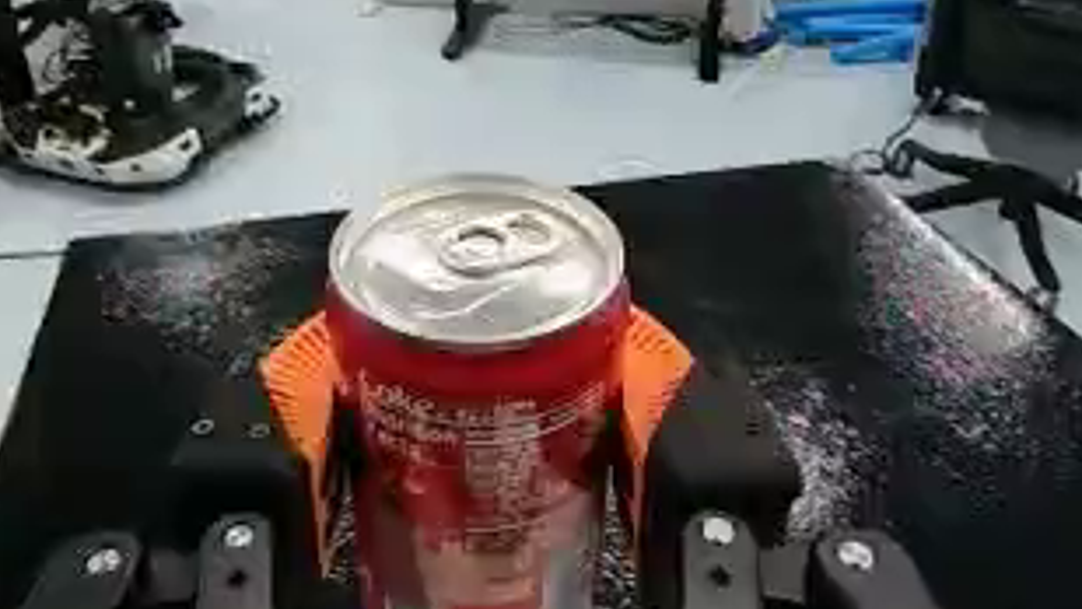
Question: Any idea how wide the silver lid at column 463, row 260 is?
Answer: 5.7 cm

Question: The silver lid at column 463, row 260 is how far from the camera?
Answer: 16.5 cm

